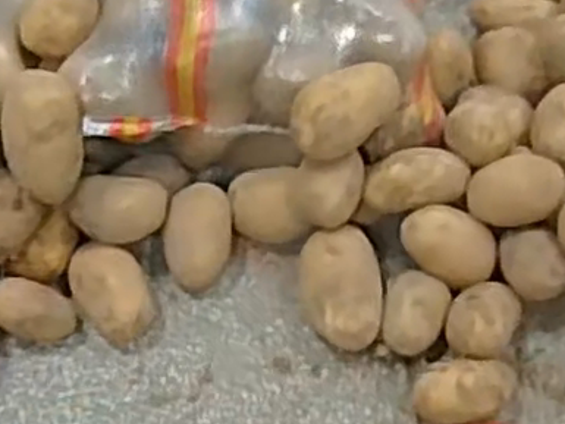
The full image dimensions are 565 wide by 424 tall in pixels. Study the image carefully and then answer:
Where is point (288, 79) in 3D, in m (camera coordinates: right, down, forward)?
(0.005, -0.120, 0.854)

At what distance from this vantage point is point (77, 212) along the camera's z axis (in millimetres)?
850

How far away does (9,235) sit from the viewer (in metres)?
0.83

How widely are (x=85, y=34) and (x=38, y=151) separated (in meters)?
0.13

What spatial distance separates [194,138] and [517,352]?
1.150 ft

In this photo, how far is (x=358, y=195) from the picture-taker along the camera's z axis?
2.731 ft

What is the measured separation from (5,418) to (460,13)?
2.121 ft

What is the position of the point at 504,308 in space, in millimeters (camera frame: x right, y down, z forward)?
(187, 82, 805)

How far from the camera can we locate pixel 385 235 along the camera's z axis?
2.975 feet

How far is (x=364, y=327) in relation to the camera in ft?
2.70

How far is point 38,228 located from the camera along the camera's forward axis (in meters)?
0.85

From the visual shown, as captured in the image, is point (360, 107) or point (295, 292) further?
point (295, 292)

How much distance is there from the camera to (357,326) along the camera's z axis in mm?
824

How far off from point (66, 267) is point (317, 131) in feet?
0.89

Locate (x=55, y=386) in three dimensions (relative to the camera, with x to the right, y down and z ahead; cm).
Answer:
(-20.6, 15.8, 84.1)

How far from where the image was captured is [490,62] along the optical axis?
0.96m

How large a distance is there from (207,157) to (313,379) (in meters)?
0.23

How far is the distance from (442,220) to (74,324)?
34.5 centimetres

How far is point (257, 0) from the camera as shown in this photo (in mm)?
841
